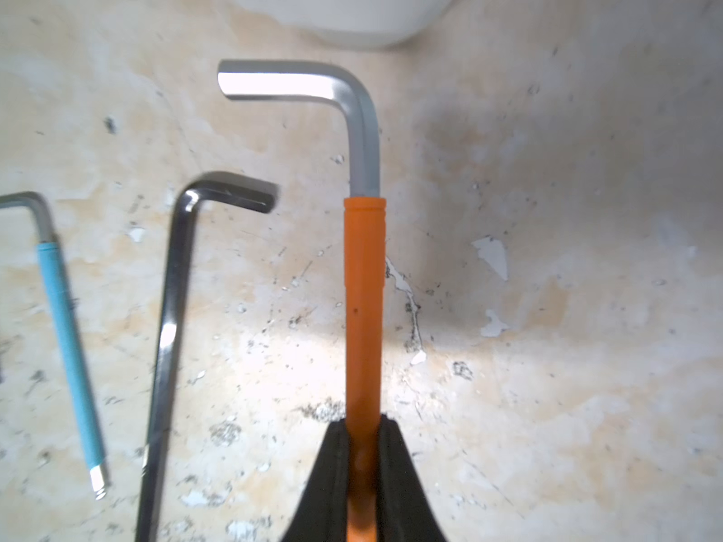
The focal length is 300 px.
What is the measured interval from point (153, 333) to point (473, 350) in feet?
0.49

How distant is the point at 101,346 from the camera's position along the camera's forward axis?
0.471 feet

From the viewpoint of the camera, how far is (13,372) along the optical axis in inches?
5.83

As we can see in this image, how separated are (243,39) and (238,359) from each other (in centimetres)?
12.8

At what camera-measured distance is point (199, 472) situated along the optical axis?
15.1 cm

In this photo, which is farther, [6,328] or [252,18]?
[6,328]

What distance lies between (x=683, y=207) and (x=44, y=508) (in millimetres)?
333

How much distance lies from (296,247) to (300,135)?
0.04 meters

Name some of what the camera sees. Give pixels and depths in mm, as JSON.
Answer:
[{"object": "long black key", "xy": [170, 328], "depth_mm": 140}]

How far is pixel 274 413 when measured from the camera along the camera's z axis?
14.4cm

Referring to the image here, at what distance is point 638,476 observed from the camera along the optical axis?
0.468 feet

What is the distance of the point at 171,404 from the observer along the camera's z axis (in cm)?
14.6

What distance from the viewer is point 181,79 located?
12.3 cm

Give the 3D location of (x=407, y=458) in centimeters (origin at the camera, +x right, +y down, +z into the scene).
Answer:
(1.1, 4.4, 7.8)

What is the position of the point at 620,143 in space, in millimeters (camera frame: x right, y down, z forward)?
(100, -46, 121)

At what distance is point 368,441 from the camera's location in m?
0.08

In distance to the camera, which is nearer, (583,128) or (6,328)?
(583,128)
